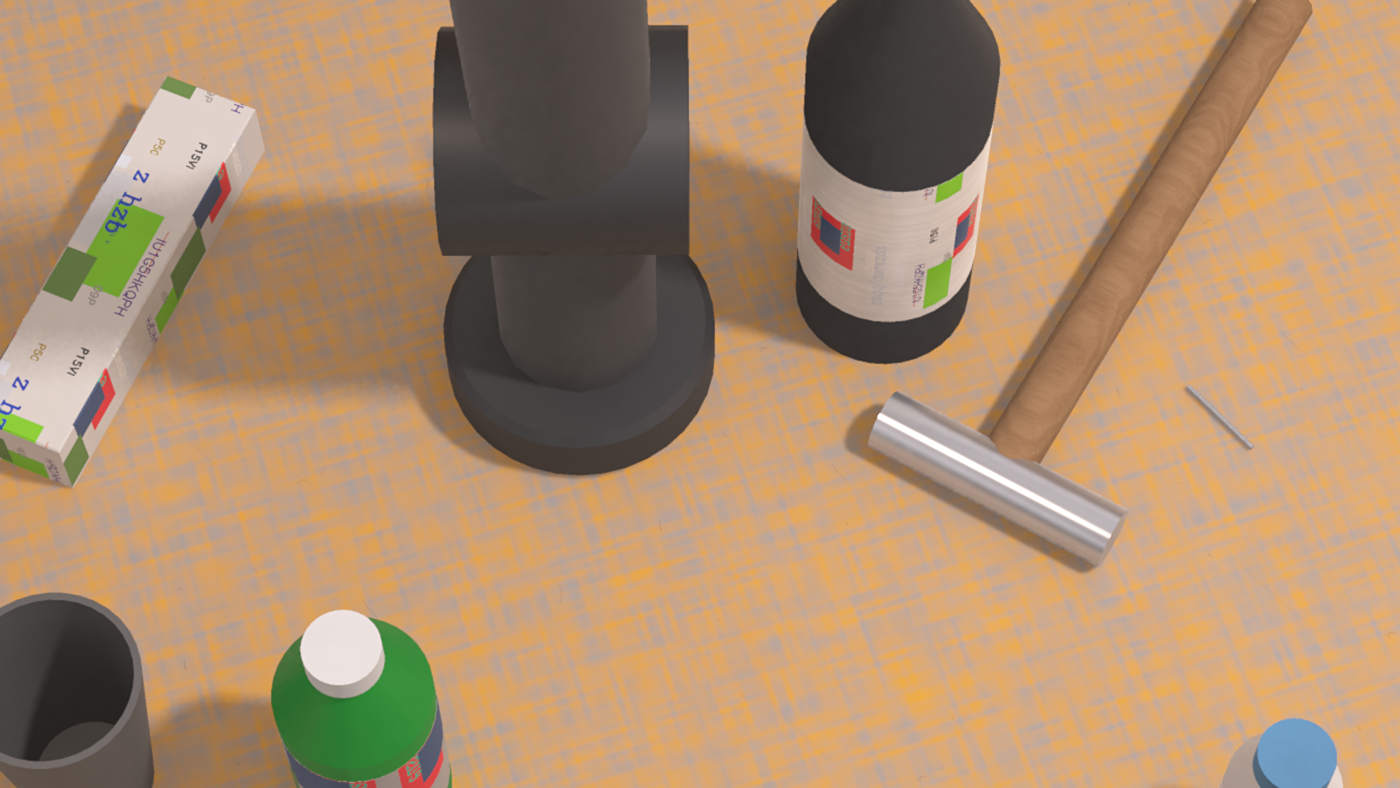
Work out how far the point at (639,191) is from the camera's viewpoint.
About 1.29 meters.
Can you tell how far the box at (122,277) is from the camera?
About 1.47 meters.
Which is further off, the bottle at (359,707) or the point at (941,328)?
The point at (941,328).
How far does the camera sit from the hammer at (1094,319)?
About 1.47 meters.
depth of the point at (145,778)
About 1.38 meters.
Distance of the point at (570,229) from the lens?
About 1.30 meters.
